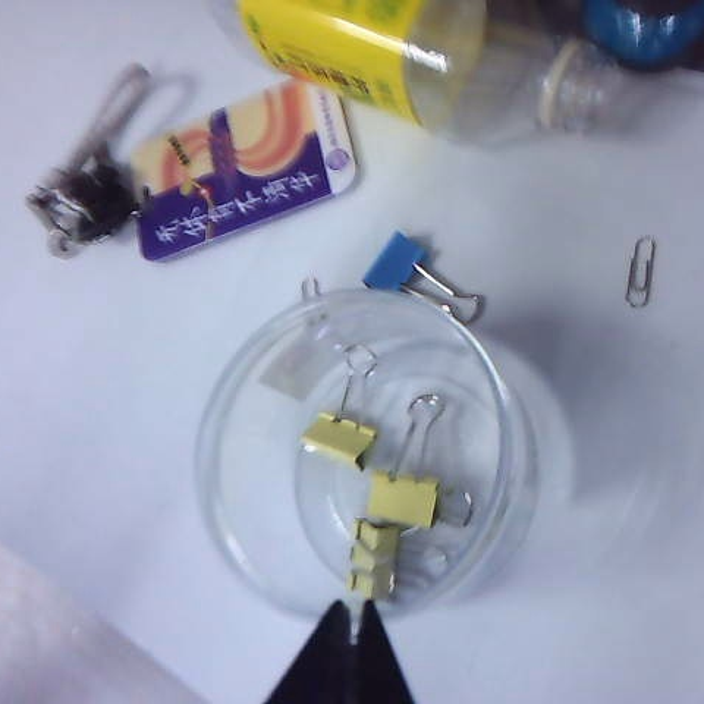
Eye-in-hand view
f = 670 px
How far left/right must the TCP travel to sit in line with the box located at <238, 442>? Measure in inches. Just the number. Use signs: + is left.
+2.8

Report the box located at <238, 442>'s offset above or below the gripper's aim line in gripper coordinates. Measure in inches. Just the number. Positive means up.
-3.8

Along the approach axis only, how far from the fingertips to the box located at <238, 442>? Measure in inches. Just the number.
6.1

